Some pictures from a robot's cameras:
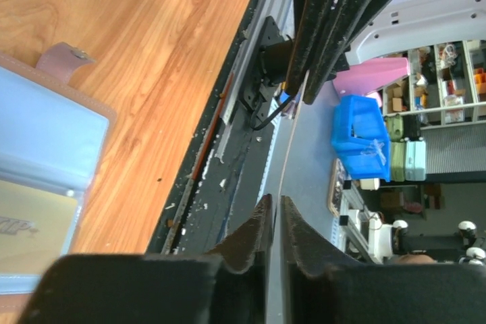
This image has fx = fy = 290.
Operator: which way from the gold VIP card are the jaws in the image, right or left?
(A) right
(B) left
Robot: A
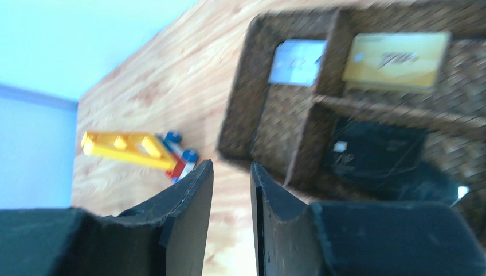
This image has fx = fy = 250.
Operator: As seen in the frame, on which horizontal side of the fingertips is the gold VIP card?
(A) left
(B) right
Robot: B
